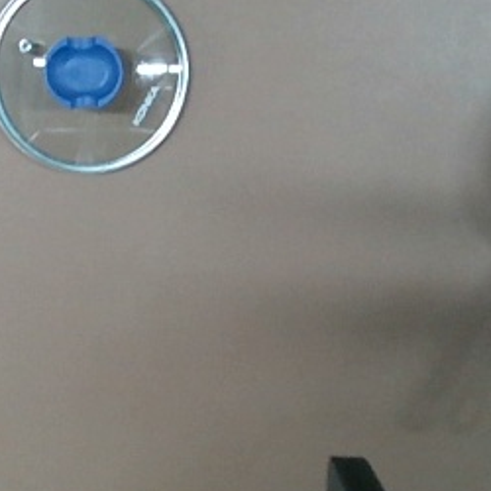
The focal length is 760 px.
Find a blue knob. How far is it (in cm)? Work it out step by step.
Pixel: (81, 65)
Endpoints: (46, 72), (122, 72)
Size in pixels = 122 − 46 = 76 px
Physical size ≈ 6.0 cm
Distance from the camera = focal length × physical size ÷ size in pixels = 760 × 6.0 ÷ 76 = 60.0 cm
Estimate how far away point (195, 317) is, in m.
0.690
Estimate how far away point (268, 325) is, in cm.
69.2
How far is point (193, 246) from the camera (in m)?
0.680
